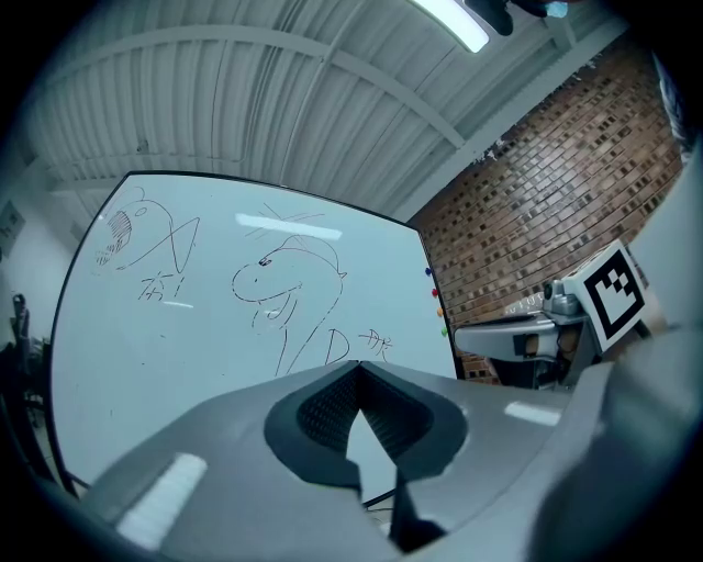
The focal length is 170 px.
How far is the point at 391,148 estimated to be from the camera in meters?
1.358

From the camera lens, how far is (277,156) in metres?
1.301

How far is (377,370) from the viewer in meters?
0.089

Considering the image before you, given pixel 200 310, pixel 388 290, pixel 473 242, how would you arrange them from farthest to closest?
pixel 473 242
pixel 388 290
pixel 200 310

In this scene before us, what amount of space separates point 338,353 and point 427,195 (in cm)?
170.2

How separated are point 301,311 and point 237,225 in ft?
0.896

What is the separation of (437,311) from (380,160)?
1.627 metres

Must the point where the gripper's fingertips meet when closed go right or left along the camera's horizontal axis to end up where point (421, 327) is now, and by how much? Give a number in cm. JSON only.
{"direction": "right", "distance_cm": 20.5}

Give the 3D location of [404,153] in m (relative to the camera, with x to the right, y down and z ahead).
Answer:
(0.515, -1.284, 1.397)

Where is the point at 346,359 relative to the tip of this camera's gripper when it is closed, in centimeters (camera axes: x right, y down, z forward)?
(-2.4, 12.4, 24.0)

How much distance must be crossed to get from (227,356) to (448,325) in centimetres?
66.7

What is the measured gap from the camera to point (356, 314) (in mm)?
411

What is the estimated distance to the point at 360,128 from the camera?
1.173 metres

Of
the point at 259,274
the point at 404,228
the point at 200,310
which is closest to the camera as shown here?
the point at 200,310

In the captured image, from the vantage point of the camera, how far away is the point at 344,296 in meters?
0.417

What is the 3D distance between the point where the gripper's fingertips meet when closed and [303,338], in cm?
25.7

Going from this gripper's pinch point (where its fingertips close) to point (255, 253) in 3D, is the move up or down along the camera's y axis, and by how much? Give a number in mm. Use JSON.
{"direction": "up", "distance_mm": 118}

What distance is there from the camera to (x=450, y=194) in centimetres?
124.3

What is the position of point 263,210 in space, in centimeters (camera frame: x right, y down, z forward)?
(-25.3, -19.6, 41.2)

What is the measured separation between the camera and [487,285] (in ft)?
3.172

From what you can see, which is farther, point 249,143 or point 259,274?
point 249,143

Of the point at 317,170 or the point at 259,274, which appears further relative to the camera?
the point at 317,170

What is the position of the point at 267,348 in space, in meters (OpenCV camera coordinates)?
(-0.168, 0.134, 0.289)

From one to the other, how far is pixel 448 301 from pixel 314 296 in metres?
1.202

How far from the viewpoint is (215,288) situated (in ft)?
0.939

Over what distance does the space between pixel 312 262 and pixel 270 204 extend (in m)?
0.223

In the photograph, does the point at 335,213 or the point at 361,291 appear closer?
the point at 361,291
